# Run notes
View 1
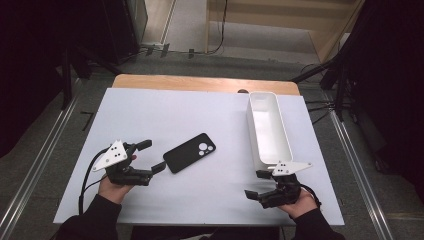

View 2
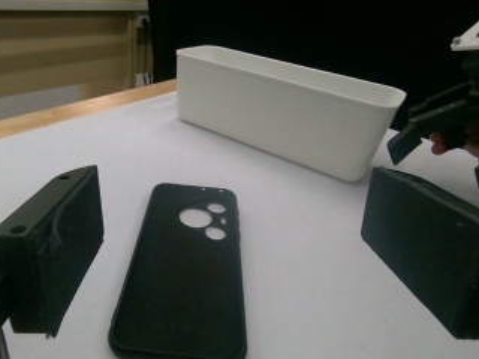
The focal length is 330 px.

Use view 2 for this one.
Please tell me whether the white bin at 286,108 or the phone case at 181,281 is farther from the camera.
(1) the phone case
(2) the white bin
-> 2
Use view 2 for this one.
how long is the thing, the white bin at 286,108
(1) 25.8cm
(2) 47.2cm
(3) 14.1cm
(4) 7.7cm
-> 1
